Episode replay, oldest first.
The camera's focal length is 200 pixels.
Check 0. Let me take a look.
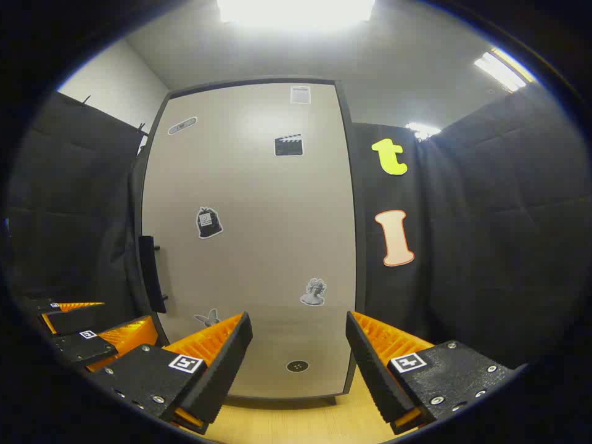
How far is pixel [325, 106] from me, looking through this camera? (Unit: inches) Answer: 11.6 in
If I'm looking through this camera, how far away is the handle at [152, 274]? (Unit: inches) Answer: 9.2 in
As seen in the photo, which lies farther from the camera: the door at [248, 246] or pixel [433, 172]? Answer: Pixel [433, 172]
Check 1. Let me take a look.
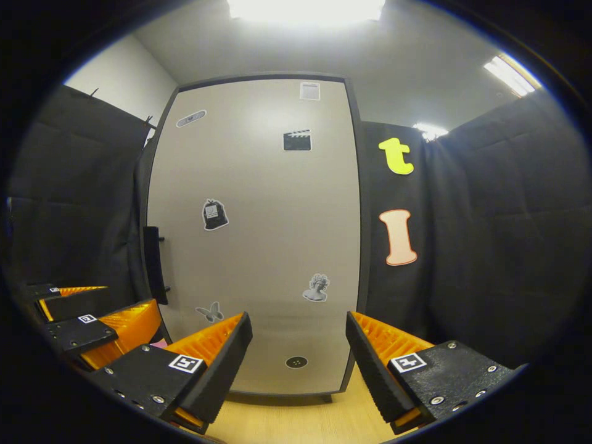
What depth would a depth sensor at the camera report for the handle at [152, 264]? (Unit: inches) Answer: 9.4 in
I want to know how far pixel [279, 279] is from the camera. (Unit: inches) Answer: 10.9 in
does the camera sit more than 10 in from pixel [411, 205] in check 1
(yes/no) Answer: Yes
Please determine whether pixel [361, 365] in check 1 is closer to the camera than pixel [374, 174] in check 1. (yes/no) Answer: Yes
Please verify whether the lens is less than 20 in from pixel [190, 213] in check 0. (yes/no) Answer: Yes
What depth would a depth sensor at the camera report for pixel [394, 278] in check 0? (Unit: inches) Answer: 31.6 in
